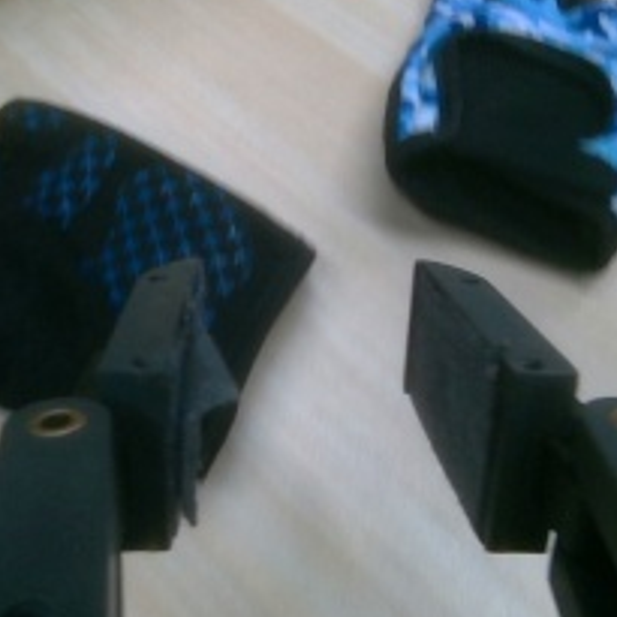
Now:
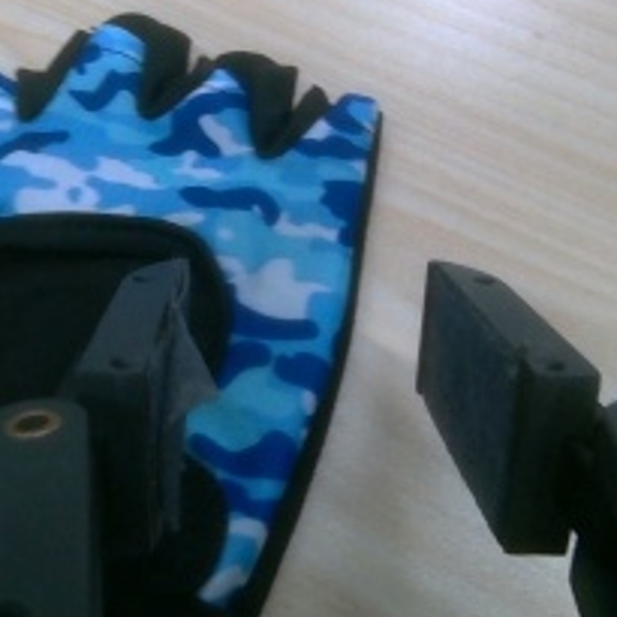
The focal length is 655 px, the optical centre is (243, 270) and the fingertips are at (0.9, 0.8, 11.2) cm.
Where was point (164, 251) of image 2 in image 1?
[580, 75]
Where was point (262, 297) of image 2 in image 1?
out of view
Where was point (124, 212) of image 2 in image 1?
[559, 46]
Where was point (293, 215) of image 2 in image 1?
out of view
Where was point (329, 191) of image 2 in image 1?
out of view
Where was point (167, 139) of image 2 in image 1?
[577, 21]
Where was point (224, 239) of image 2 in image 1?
[616, 72]
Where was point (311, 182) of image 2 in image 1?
out of view
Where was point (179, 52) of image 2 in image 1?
out of view
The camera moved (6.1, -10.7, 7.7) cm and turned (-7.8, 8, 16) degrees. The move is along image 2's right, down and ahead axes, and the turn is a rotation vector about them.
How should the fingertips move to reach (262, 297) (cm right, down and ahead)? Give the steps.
Match in image 1: out of view, so can't triangulate
Estimated depth ≈ 11.6 cm
Right of the camera = (x - centre x) · depth / focal length = (262 - 243) · 11.6 / 655 = 0.3 cm
Down from the camera = (y - centre y) · depth / focal length = (297 - 270) · 11.6 / 655 = 0.5 cm
From the fingertips = (right, down, depth) - fingertips = (0.3, 0.5, 11.6) - (0.9, 0.8, 11.2) = (-0.6, -0.3, 0.4) cm
Would closing now pinch that exact spot? yes
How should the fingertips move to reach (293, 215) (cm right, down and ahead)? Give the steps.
Match in image 1: out of view, so can't triangulate
Estimated depth ≈ 12.3 cm
Right of the camera = (x - centre x) · depth / focal length = (293 - 243) · 12.3 / 655 = 0.9 cm
Down from the camera = (y - centre y) · depth / focal length = (215 - 270) · 12.3 / 655 = -1.0 cm
From the fingertips = (right, down, depth) - fingertips = (0.9, -1.0, 12.3) - (0.9, 0.8, 11.2) = (0.0, -1.8, 1.1) cm
Would closing now pinch that exact spot? no
